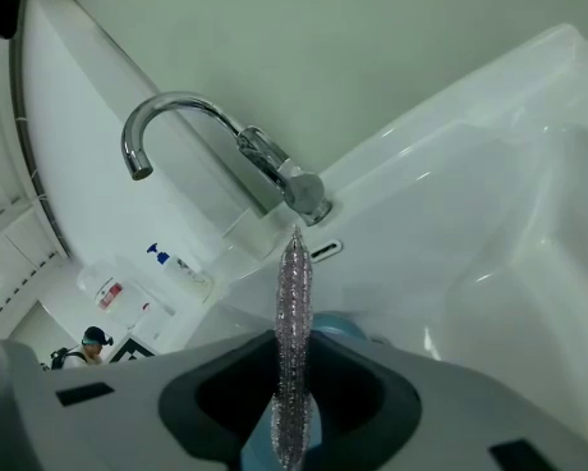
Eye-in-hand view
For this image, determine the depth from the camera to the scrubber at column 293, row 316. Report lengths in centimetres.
10.1
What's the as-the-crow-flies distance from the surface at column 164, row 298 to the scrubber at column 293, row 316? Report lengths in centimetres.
125.6
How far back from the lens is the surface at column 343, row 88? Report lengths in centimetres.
31.8
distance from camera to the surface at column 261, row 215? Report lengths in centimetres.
56.2
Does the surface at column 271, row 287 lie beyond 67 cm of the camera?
no
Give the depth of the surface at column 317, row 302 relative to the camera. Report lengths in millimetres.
281
